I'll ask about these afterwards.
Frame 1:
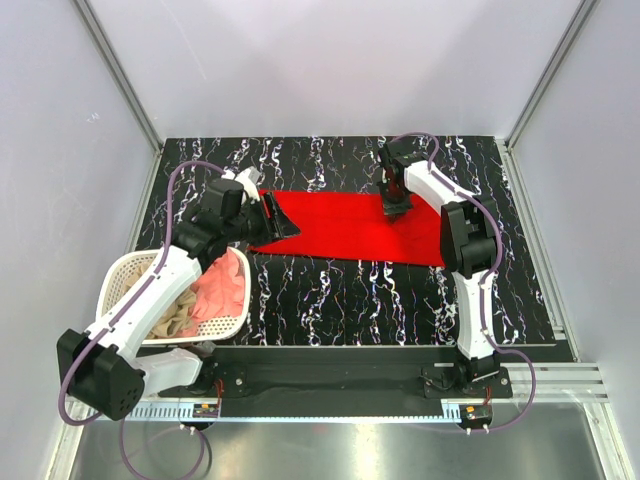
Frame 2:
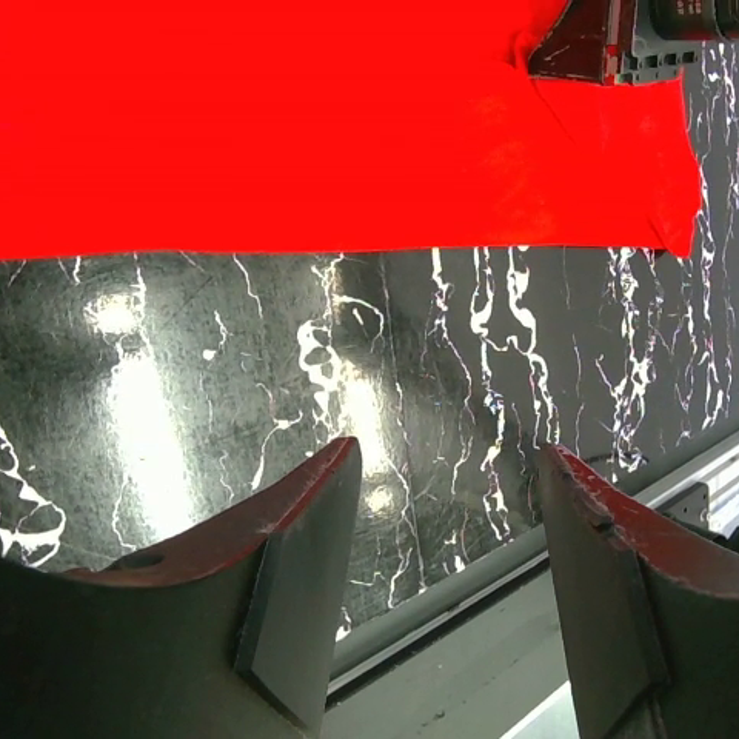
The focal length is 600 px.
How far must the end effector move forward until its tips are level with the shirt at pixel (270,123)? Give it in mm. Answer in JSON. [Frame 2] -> {"result_mm": 218}
